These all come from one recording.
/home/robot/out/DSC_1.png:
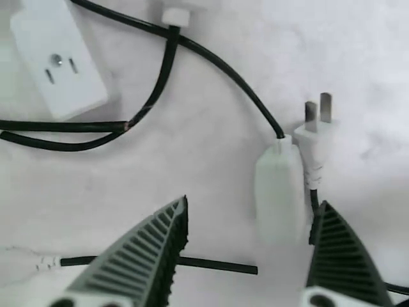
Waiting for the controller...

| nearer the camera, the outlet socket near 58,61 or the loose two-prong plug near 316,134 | outlet socket |
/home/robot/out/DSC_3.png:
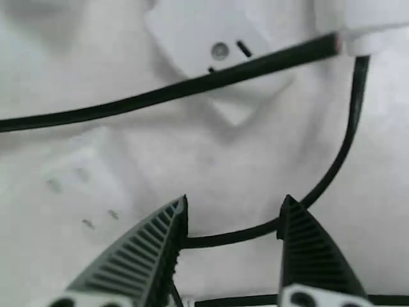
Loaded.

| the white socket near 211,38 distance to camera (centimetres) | 8.5 |
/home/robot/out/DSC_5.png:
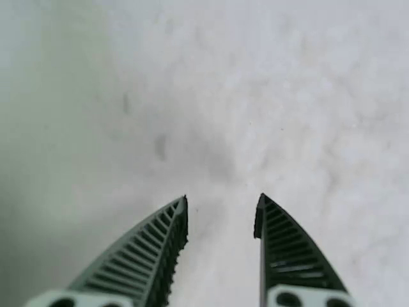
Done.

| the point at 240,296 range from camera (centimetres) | 14.3 |
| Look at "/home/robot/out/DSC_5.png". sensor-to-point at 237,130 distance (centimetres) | 12.9 |
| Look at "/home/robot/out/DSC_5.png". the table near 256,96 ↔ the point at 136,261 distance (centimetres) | 8.1 |
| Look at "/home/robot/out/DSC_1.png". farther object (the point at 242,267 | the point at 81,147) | point at 242,267 |
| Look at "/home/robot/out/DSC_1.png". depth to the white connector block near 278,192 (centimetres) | 14.1 |
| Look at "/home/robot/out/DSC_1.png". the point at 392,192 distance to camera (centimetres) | 16.3 |
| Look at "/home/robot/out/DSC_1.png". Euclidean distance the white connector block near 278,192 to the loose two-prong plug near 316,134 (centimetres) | 3.4 |
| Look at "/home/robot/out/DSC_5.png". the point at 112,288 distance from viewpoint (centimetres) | 7.8 |
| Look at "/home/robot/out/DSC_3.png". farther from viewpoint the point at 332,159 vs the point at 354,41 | point at 332,159 |
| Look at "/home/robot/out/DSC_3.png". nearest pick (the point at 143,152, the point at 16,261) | point at 143,152 |
